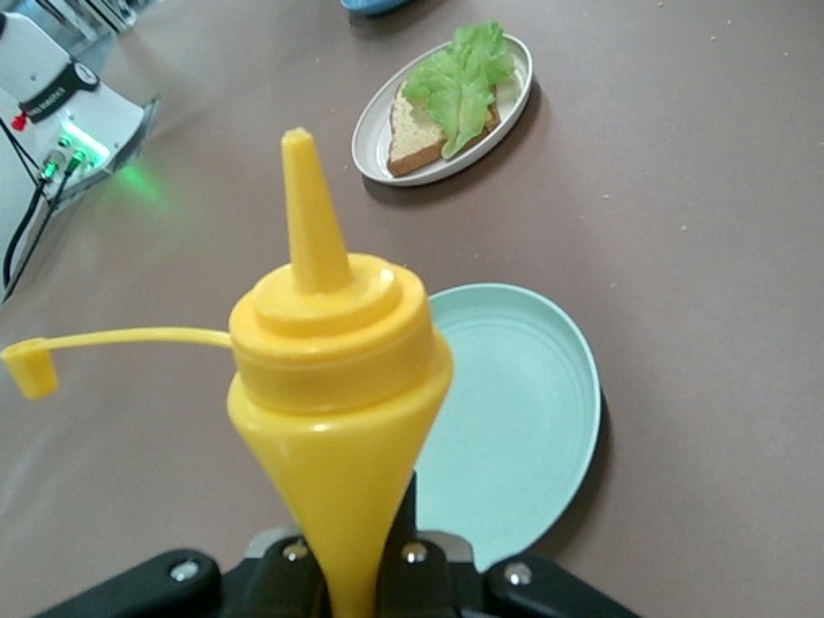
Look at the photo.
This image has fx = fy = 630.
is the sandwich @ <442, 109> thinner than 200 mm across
Yes.
